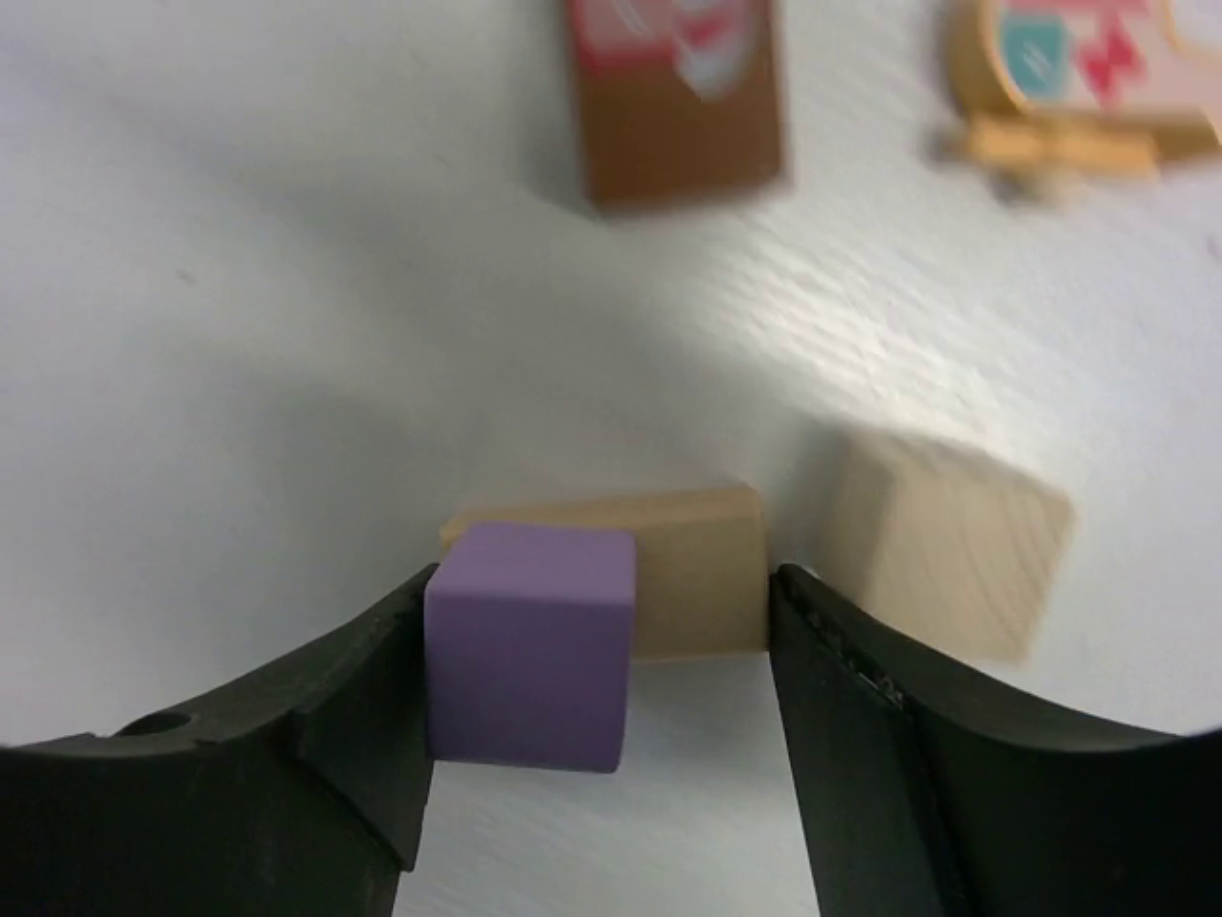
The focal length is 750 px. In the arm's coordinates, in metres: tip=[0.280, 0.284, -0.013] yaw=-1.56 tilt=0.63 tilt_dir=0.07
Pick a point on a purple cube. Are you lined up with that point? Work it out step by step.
Purple cube: pixel (527, 602)
Spot straight below the gripper: (610, 581)
Error right in the image ≈ -0.010 m
Error up in the image ≈ 0.010 m (measured in the arm's xy plane; from this camera angle, the point appears below the landing spot)
Image right, in the arm's axes = (cos(yaw), sin(yaw)) = (cos(-1.56), sin(-1.56)) = (0.011, -1.000)
Image up, in the arm's axes = (-sin(yaw), cos(yaw)) = (1.000, 0.011)
Move = error right × image right + error up × image up = -0.010 × (0.011, -1.000) + 0.010 × (1.000, 0.011) = (0.010, 0.010) m
New position = tip + move = (0.280, 0.284) + (0.010, 0.010) = (0.290, 0.294) m
Distance to move = √(0.010² + 0.010²) = 0.014 m
Lined up (within 0.02 m)? 0.014 < 0.02, so yes
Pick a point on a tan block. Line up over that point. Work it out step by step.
Tan block: pixel (940, 535)
Spot straight below the gripper: (610, 581)
Error right in the image ≈ 0.054 m
Error up in the image ≈ 0.017 m
Image right, in the arm's axes = (cos(yaw), sin(yaw)) = (cos(-1.56), sin(-1.56)) = (0.011, -1.000)
Image up, in the arm's axes = (-sin(yaw), cos(yaw)) = (1.000, 0.011)
Move = error right × image right + error up × image up = 0.054 × (0.011, -1.000) + 0.017 × (1.000, 0.011) = (0.018, -0.054) m
New position = tip + move = (0.280, 0.284) + (0.018, -0.054) = (0.298, 0.230) m
Distance to move = √(0.018² + (-0.054)²) = 0.057 m
Lined up already (within 0.02 m)? 0.057 ≥ 0.02, so no
